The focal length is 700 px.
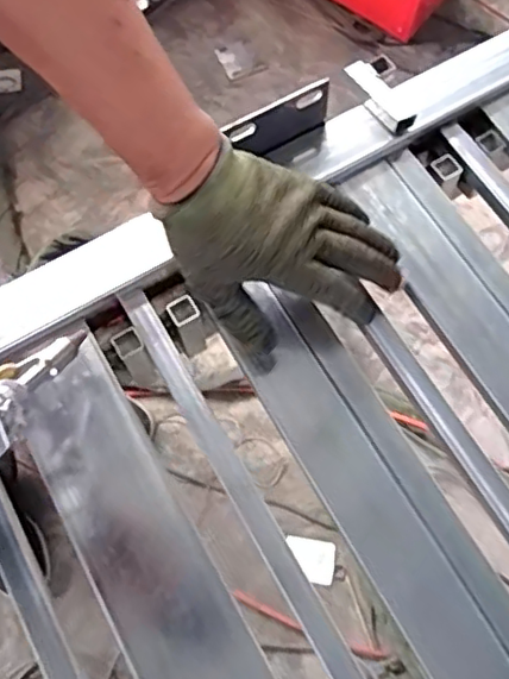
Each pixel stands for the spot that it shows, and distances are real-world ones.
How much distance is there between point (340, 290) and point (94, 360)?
0.653ft

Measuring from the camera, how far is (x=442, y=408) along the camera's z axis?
0.548m

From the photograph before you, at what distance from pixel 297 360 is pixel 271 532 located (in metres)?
0.131

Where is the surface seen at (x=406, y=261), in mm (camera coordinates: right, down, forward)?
(128, -68, 584)

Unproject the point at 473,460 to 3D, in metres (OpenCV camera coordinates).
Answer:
(0.165, 0.088, 0.535)

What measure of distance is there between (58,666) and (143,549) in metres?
0.087

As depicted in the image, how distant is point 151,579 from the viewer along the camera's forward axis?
1.694 feet

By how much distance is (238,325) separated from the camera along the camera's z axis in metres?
0.519

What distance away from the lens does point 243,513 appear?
524 mm

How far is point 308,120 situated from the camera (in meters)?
0.623

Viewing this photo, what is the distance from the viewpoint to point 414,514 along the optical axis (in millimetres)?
523

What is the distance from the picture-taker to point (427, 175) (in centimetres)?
61.6

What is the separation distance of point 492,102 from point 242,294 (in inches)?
13.10

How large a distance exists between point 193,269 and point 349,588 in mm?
246

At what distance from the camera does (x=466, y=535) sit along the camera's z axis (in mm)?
518

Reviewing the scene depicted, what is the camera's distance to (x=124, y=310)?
0.586 metres

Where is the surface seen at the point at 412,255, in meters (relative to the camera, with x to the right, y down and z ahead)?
(0.134, -0.074, 0.589)
